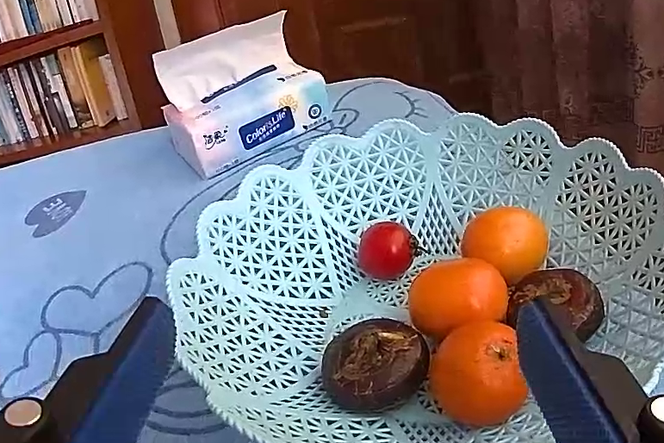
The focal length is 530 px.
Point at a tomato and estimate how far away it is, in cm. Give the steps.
Position in the image: (387, 245)
Endpoints: (376, 278), (395, 222)
Span in the image = √((395 - 376)² + (278 - 222)²) = 59 px
True span ≈ 2.9 cm
Depth = focal length · true span / span in the image = 530 · 2.9 / 59 = 26.1 cm
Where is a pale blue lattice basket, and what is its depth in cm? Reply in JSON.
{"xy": [272, 283], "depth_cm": 24.9}
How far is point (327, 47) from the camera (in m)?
1.304
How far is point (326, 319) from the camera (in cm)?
24.7
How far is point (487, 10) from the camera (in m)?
1.020
